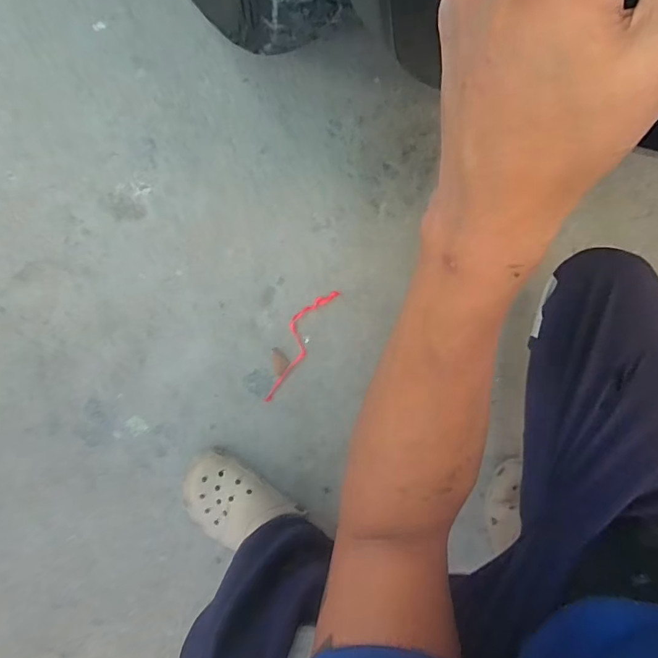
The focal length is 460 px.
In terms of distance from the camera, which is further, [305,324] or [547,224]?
[305,324]

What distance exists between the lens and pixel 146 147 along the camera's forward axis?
2.389 ft

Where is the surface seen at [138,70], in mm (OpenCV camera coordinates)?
(-309, -420, 728)

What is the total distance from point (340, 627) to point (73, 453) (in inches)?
24.03

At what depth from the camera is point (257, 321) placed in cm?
74.3

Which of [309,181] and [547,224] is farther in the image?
[309,181]

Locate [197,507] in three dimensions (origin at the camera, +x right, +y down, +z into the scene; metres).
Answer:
(-0.195, 0.264, 0.686)

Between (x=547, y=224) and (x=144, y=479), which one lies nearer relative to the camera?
(x=547, y=224)

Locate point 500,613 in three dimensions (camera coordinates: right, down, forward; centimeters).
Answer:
(13.8, 22.9, 37.9)

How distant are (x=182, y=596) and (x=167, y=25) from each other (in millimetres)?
904

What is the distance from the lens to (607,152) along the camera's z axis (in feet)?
0.508

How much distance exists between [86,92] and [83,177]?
0.137 m

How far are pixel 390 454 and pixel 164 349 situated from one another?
0.557m

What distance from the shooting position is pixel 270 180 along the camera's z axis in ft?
2.454

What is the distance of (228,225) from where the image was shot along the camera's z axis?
0.744m

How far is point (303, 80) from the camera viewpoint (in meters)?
0.743

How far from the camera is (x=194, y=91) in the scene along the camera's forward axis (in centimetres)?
74.0

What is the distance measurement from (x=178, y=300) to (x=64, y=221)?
21.5 centimetres

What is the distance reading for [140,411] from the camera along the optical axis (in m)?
0.735

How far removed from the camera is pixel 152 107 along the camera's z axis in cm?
73.1

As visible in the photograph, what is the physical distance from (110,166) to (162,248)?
0.156 metres
